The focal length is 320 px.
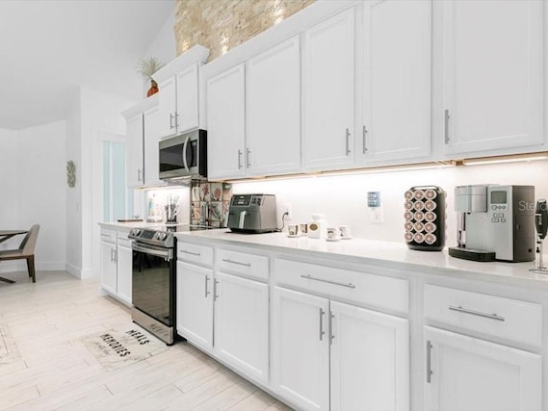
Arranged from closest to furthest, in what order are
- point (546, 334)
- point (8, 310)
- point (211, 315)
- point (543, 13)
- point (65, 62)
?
point (546, 334)
point (543, 13)
point (211, 315)
point (8, 310)
point (65, 62)

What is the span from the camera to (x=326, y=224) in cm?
225

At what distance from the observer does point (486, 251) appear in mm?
1361

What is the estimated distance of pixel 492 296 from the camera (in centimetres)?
114

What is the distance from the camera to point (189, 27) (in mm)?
3733

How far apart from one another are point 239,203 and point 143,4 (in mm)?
3470

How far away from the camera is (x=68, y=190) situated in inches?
221

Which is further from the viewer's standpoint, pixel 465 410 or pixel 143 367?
pixel 143 367

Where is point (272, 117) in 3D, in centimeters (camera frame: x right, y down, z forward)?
(-2, -66, 238)

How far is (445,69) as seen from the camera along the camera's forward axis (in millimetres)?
1545

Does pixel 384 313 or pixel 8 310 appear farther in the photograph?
pixel 8 310

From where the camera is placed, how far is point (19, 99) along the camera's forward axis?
5005 millimetres

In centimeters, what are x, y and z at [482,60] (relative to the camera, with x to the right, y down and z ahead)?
(93, -65, 143)

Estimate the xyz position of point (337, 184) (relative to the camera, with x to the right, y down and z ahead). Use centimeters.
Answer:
(47, -16, 235)

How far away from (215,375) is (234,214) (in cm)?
121

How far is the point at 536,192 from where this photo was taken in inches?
61.0

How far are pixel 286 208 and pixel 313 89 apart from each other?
0.99 m

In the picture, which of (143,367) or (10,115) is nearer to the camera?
(143,367)

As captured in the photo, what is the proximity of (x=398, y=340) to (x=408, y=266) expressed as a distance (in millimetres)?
327

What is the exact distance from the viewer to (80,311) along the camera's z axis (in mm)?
3620

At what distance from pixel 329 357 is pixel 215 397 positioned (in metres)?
0.88

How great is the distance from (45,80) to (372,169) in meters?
5.29

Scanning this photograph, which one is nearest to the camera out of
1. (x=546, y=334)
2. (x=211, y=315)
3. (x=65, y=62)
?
(x=546, y=334)
